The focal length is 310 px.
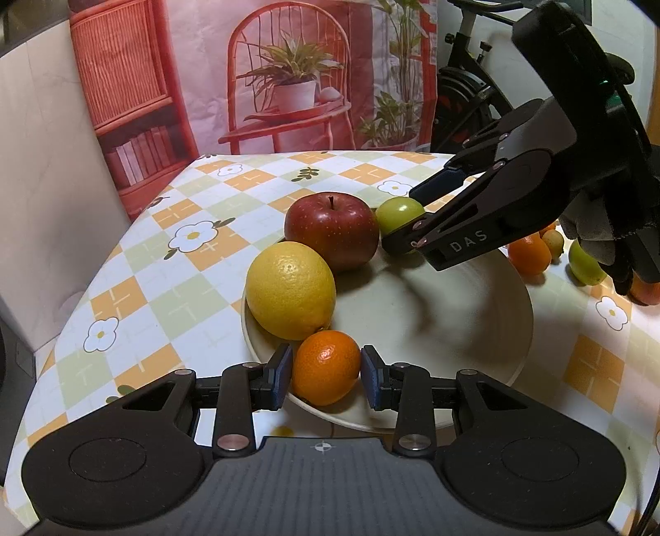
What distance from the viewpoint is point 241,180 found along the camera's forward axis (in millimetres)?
401

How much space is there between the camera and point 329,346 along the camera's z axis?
14.8cm

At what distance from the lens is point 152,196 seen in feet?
2.11

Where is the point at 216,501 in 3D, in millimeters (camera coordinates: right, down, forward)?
(-19, 39, 41)

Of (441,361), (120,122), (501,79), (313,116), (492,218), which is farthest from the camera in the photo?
(501,79)

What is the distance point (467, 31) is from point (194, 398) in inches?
59.18

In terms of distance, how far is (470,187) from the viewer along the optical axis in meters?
0.16

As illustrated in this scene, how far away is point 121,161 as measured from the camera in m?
0.55

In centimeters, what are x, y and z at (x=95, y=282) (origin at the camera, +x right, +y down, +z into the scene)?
(-24.6, 0.4, 26.7)

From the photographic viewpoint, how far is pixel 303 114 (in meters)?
0.81

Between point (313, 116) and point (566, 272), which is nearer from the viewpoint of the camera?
point (566, 272)

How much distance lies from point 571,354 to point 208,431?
0.26 meters

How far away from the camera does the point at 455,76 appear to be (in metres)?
1.05

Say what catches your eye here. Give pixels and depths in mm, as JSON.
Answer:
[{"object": "single cream plate", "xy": [454, 330], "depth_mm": 196}, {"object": "checked tablecloth", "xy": [173, 289], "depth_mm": 250}]

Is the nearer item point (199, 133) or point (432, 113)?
point (199, 133)

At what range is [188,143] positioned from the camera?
2.090 feet

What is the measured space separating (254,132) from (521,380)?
807 millimetres

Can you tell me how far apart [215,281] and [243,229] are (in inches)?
3.07
